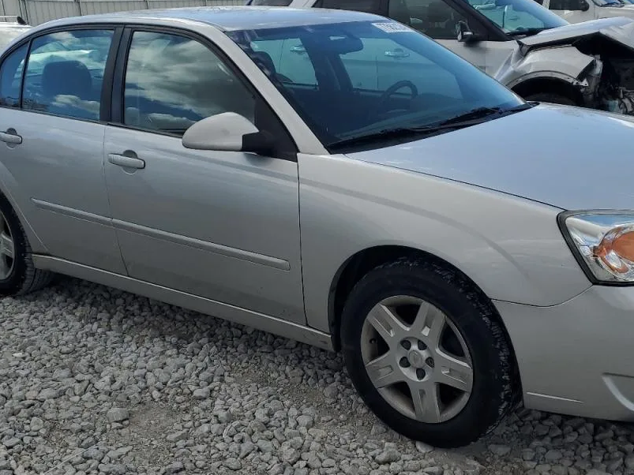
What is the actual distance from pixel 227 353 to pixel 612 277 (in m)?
2.16

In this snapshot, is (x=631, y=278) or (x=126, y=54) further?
(x=126, y=54)

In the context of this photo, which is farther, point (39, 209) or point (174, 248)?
point (39, 209)

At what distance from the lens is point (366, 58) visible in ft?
13.2

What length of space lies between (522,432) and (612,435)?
0.35 metres

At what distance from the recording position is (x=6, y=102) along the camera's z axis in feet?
15.6

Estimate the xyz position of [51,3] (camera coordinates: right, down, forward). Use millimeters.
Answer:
(-8410, -7446, 26360)

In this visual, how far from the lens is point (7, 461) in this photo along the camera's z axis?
11.0ft

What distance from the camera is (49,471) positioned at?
3.25 m

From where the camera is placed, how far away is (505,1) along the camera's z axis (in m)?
8.15

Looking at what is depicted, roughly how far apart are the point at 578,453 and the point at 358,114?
165 centimetres

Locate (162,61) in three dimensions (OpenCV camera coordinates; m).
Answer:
(-0.74, -0.84, 3.94)

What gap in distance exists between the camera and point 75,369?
4138 millimetres

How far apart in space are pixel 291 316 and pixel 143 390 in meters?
0.90

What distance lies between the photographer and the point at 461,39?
7.55m

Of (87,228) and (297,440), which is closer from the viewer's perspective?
(297,440)

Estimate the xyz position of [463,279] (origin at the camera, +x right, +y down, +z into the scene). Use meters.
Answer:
(0.52, 0.15, 2.86)

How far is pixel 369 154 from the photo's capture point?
3.21m

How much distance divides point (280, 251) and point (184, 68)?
3.49ft

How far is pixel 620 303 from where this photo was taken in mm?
2543

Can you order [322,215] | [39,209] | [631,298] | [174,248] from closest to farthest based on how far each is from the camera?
1. [631,298]
2. [322,215]
3. [174,248]
4. [39,209]

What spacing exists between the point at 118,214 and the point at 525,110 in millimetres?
2038

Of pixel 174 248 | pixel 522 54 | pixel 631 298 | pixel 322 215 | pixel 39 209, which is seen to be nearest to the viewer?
pixel 631 298
